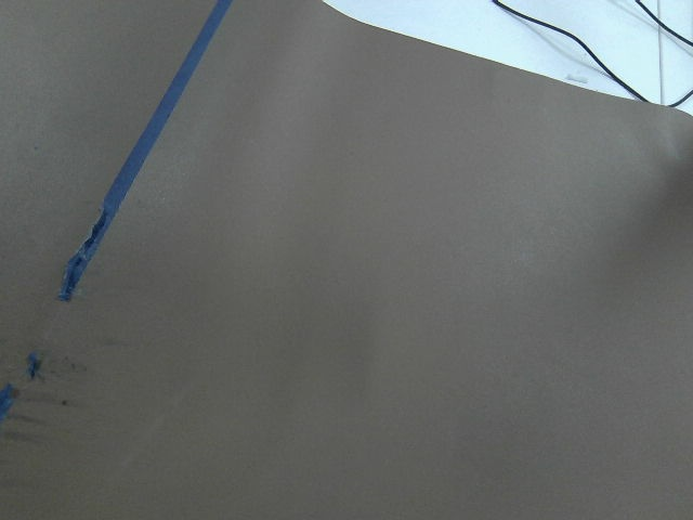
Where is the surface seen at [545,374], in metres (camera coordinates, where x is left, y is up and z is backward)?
(-0.109, -0.061, -0.278)

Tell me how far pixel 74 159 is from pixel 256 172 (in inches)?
4.16

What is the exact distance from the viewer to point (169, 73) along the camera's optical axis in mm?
330

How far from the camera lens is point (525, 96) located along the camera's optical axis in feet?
1.188

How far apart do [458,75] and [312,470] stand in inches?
11.08

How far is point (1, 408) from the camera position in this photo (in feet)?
0.773

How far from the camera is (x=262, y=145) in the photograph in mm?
316

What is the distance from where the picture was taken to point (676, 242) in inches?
12.83

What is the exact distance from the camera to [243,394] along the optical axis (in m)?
0.252

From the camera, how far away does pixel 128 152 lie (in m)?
0.302

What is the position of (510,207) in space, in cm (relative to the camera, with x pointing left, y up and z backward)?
(-10.4, 3.5, -32.1)

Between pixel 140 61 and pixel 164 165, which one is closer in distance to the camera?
pixel 164 165

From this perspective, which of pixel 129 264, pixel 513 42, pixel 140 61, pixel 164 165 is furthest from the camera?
pixel 513 42

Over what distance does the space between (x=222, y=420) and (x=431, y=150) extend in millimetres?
209

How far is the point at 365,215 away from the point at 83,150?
17.2cm

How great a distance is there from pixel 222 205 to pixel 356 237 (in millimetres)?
81

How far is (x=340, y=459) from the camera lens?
0.806 feet

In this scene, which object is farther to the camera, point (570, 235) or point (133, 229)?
point (570, 235)

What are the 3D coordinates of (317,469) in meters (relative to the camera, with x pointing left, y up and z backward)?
(0.014, -0.099, -0.243)

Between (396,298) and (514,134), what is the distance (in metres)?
0.152

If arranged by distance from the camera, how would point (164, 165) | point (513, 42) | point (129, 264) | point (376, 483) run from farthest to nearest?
point (513, 42) → point (164, 165) → point (129, 264) → point (376, 483)

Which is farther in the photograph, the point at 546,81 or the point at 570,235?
the point at 546,81

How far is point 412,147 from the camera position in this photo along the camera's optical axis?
1.084 feet
